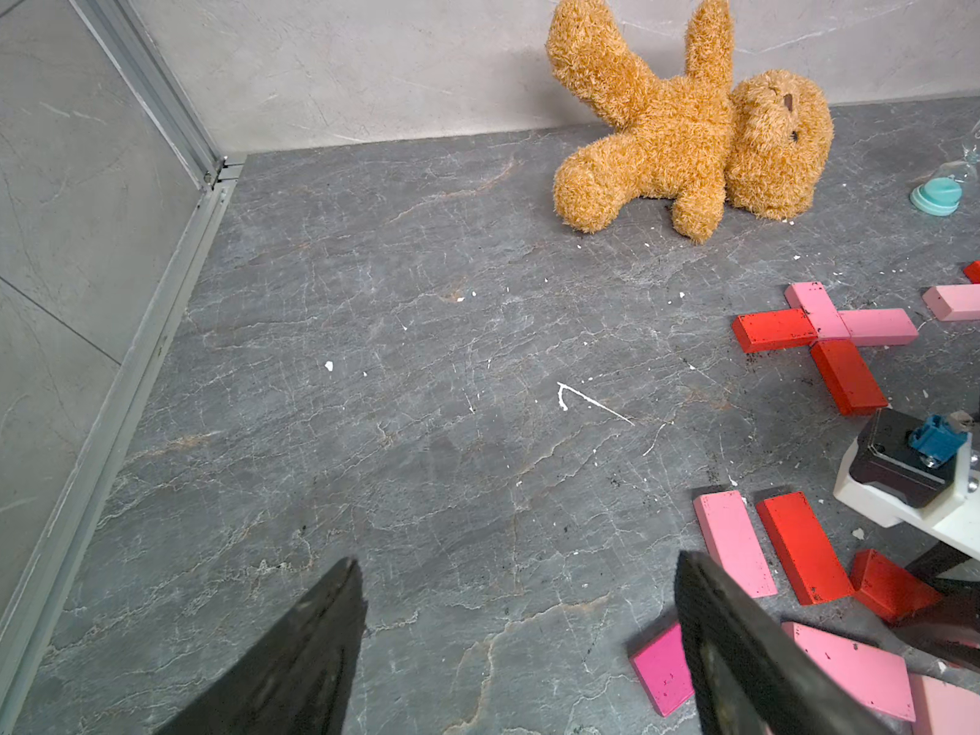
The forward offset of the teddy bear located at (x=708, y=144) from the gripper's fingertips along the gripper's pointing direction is 397mm.
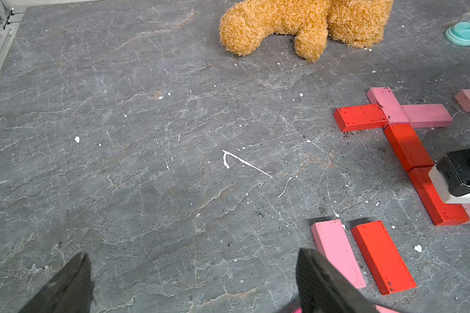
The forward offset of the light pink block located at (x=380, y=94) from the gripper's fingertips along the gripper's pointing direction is 299mm.
